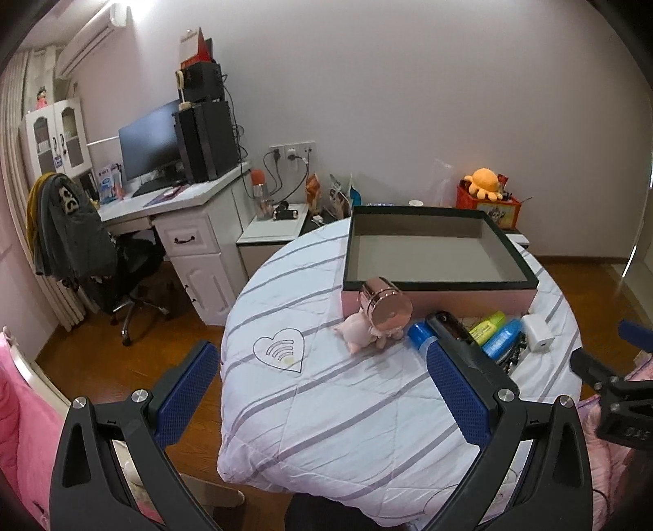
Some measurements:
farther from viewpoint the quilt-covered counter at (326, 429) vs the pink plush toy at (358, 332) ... The pink plush toy.
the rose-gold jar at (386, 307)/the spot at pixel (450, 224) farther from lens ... The spot at pixel (450, 224).
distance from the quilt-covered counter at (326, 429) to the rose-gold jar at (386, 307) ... 13 cm.
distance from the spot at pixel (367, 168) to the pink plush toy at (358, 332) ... 112 cm.
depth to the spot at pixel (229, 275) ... 105 cm.
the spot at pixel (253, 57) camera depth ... 90 cm.
